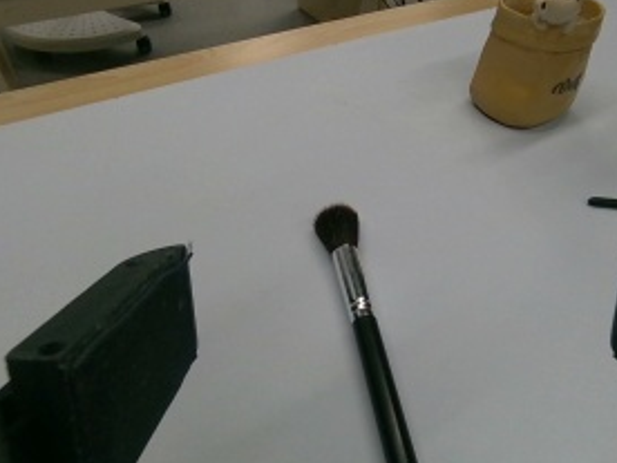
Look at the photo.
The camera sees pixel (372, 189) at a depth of 30.9 cm.
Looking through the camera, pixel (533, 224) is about 28.0 cm away.
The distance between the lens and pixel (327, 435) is 19.6 cm.
